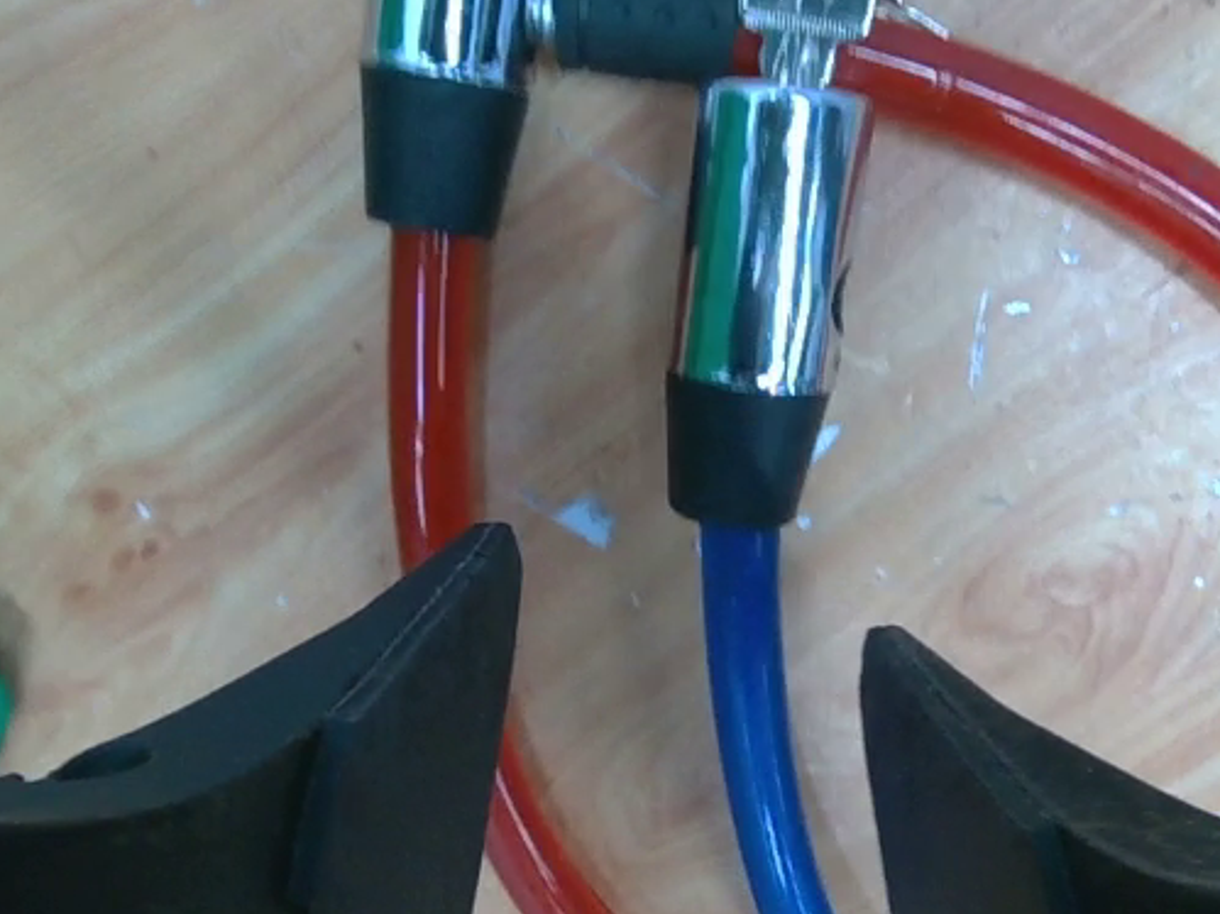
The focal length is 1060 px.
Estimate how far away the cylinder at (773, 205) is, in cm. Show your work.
Actual span ≈ 4.0 cm
Opposite edges: (749, 391), (790, 85)
Apparent span = √((790 - 749)² + (391 - 85)²) = 309 px
Distance from the camera = focal length · actual span / apparent span = 1060 · 4.0 / 309 = 13.7 cm
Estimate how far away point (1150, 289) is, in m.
0.166
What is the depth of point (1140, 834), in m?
0.075
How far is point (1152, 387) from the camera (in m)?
0.169
